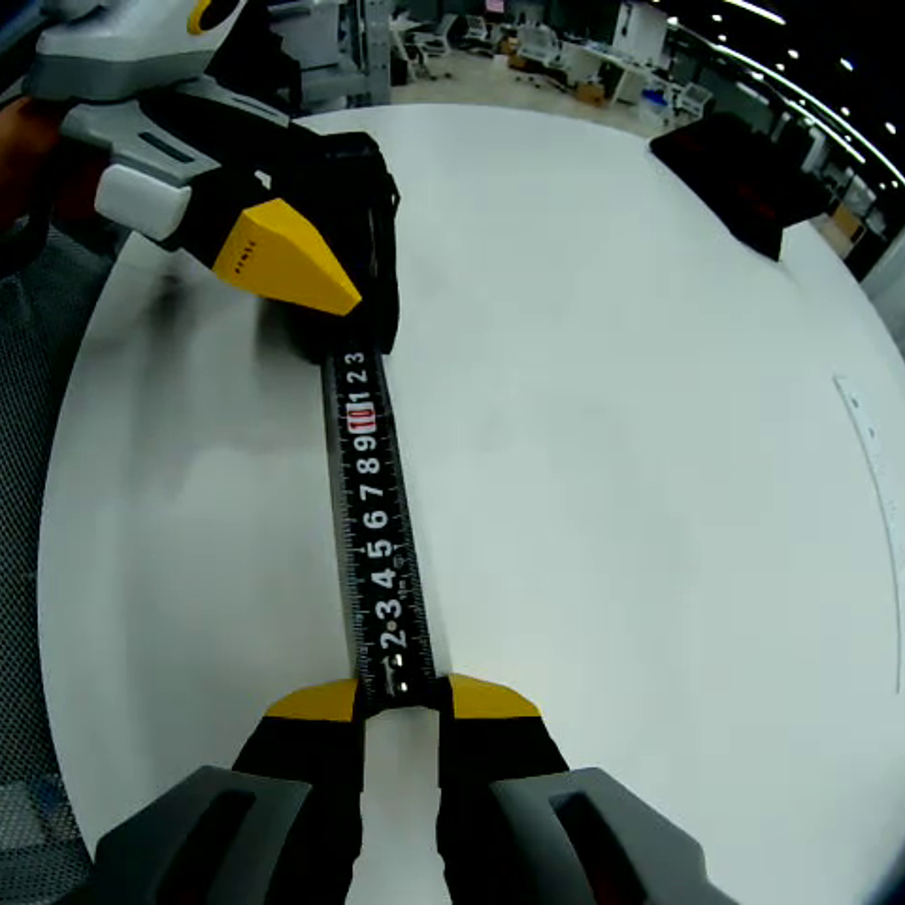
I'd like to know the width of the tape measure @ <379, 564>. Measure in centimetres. 2.3
